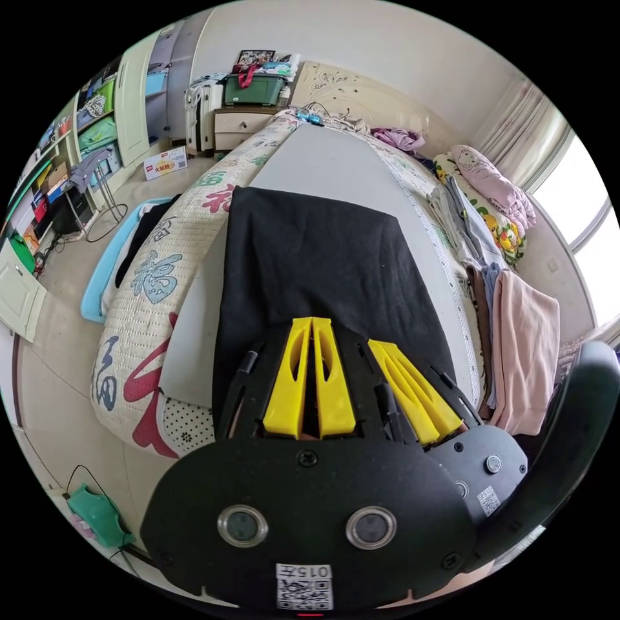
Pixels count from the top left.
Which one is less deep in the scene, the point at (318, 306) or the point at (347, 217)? the point at (318, 306)
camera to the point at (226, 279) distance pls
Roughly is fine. about 0.18 meters
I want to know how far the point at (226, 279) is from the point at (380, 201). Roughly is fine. about 0.44 meters
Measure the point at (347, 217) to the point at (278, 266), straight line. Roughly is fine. about 0.14 meters
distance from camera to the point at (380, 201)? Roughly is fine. about 0.40 meters
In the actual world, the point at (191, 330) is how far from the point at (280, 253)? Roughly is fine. about 0.13 meters
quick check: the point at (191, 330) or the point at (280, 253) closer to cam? the point at (191, 330)
